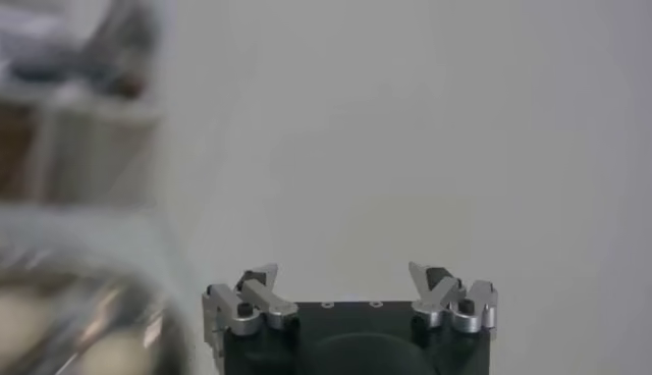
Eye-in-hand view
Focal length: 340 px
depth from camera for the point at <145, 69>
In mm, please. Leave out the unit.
920
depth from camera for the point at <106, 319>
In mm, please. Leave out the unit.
413
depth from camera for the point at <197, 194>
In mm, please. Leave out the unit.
774
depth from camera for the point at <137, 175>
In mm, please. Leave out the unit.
995
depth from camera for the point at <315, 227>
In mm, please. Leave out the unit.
527
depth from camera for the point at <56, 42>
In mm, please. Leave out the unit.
890
